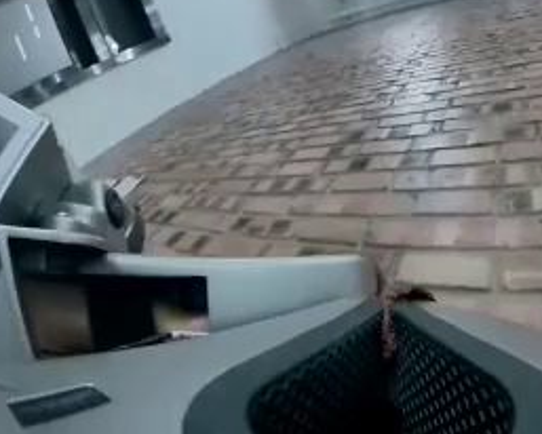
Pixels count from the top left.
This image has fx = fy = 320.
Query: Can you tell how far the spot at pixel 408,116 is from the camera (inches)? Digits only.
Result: 26.8
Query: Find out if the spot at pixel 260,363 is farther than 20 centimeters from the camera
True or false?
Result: False.
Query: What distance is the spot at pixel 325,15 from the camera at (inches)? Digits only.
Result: 146.5
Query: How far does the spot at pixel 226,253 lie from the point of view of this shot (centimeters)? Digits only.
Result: 60.4
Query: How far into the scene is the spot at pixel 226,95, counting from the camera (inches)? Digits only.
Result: 82.2
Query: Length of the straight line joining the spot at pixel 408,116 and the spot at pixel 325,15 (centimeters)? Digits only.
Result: 390.8
